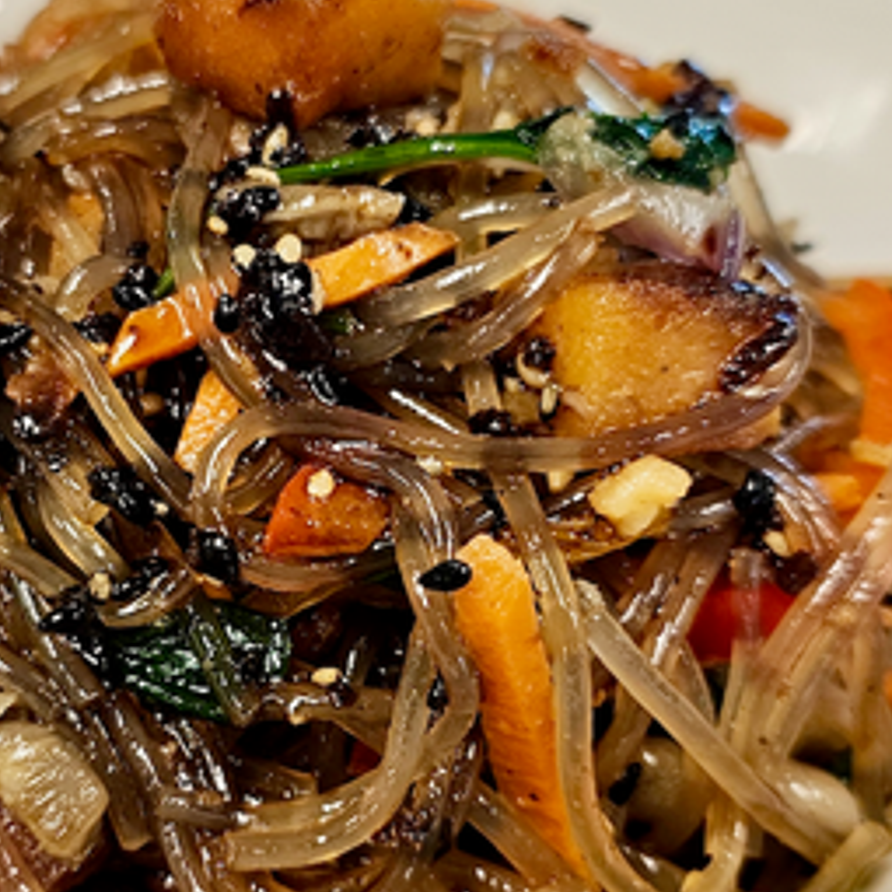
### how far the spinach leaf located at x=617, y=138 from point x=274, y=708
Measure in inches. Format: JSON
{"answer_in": 3}

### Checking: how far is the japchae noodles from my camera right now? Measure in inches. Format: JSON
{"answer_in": 9}

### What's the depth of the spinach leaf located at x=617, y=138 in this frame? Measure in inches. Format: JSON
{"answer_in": 10}

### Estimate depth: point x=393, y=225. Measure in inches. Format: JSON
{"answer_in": 10}

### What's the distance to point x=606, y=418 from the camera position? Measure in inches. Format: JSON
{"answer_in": 9}

